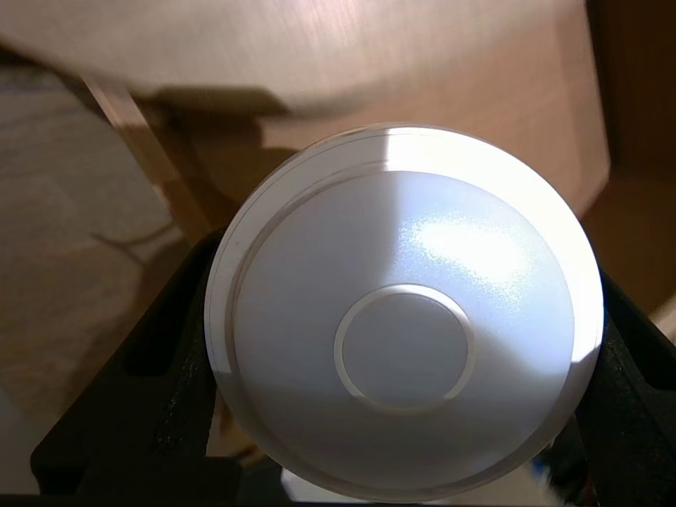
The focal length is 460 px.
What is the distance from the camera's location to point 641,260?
0.256 metres

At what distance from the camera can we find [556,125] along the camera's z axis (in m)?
0.297

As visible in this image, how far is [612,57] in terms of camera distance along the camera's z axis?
269 mm

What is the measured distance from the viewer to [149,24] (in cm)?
17.1

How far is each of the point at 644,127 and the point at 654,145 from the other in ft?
0.041

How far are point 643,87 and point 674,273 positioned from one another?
110 millimetres

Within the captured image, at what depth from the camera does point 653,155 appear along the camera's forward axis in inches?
11.04

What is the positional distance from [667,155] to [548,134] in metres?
0.070

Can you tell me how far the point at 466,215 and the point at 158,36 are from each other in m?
0.147

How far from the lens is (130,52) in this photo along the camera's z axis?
17.2 cm

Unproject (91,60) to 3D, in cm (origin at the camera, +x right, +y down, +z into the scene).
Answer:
(-8.9, -7.0, 16.9)

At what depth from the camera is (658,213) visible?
0.880 ft

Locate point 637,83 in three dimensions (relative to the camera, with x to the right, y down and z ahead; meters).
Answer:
(0.176, -0.100, 0.263)

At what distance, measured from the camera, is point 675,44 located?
0.741ft

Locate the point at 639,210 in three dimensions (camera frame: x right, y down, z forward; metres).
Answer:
(0.189, -0.027, 0.279)

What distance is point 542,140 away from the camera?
0.299 meters
